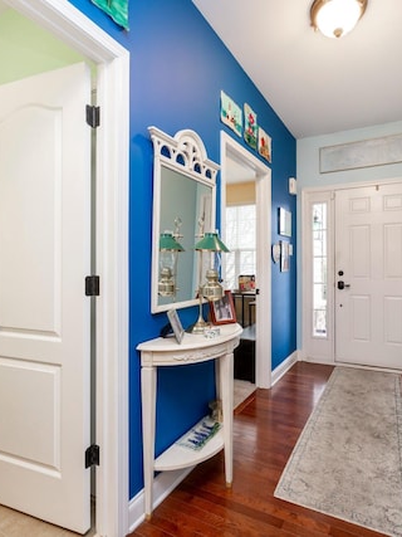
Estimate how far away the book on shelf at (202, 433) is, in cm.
177.2
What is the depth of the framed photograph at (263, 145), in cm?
289.6
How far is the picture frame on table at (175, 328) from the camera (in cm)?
153.9
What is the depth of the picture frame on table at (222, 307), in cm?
192.0
